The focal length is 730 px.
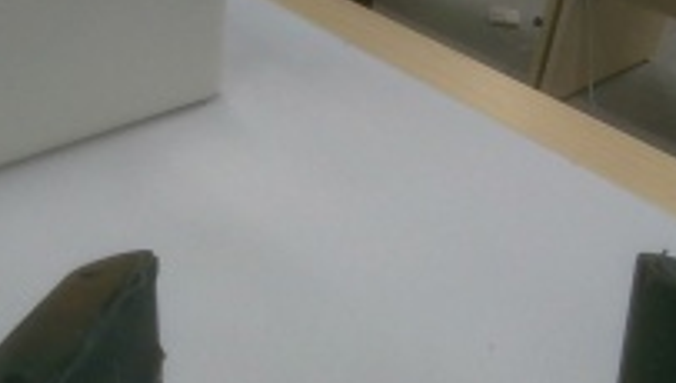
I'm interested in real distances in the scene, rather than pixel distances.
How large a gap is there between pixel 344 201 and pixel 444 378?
12.0 cm

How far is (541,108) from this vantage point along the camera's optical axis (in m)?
0.522

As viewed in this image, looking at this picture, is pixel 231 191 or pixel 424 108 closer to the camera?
pixel 231 191

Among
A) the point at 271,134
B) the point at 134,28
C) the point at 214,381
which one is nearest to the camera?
the point at 214,381

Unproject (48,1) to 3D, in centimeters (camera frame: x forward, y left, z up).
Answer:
(35.0, 13.8, 9.0)

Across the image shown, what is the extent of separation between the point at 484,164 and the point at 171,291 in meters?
0.195

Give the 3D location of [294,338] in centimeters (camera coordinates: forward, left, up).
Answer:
(29.5, 1.8, -6.1)

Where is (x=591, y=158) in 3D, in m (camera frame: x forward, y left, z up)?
(0.473, -0.163, 0.021)

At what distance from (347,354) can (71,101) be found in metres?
0.208

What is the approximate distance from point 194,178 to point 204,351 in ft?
0.402

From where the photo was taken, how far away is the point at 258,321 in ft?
0.987

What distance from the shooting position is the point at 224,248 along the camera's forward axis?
338 millimetres

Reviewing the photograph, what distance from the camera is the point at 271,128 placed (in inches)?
16.87

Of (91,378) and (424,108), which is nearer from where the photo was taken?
(91,378)

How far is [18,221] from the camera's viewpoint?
342 millimetres

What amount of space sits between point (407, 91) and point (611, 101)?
5.715ft

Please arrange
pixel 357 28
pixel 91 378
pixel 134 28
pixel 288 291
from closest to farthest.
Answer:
pixel 91 378 < pixel 288 291 < pixel 134 28 < pixel 357 28

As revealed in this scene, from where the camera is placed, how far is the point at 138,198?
0.364 metres

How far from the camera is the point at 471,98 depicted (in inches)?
20.91

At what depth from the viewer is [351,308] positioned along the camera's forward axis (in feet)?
1.021

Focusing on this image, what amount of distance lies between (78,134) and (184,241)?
0.347ft

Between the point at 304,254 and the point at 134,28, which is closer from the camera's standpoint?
the point at 304,254

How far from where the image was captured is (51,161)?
0.384 metres
